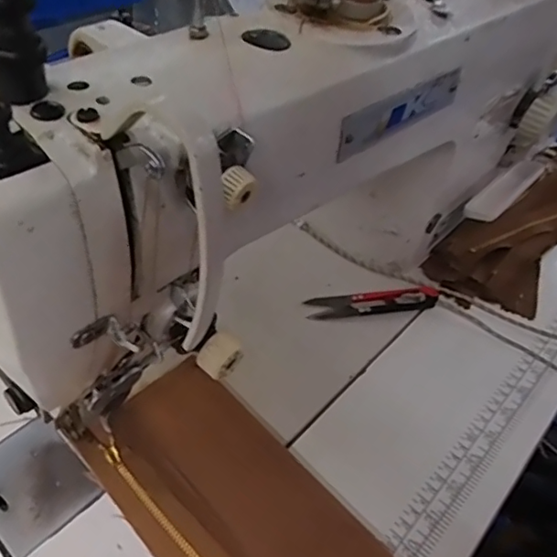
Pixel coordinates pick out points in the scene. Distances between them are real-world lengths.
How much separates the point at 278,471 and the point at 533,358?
21.9cm

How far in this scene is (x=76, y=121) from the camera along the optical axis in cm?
17.4

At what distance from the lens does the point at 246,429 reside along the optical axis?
1.174ft

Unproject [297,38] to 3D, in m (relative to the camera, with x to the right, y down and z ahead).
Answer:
(0.008, -0.108, 0.250)

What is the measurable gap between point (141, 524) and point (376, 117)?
248 millimetres

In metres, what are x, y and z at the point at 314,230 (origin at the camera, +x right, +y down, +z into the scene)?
(0.030, -0.042, 0.491)

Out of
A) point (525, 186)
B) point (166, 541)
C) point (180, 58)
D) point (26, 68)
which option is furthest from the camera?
point (525, 186)

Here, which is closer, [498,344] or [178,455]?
[178,455]

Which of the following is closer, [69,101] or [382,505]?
[69,101]

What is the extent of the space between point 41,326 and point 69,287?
1.7cm

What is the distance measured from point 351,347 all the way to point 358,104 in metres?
0.210

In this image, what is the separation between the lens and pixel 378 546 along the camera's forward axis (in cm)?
32.7

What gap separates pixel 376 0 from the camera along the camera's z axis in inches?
10.88

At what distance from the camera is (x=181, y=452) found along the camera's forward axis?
1.111 feet

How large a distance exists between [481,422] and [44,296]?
317 millimetres

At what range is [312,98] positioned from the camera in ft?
0.784

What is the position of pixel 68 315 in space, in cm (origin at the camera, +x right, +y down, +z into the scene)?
(-7.4, 1.3, 19.2)

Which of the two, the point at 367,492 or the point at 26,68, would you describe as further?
the point at 367,492

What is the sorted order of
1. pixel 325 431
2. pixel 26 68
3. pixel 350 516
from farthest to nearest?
1. pixel 325 431
2. pixel 350 516
3. pixel 26 68

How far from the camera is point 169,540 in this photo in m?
0.303

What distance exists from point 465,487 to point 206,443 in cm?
16.0

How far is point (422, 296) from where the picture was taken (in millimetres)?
456

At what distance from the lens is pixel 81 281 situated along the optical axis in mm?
186
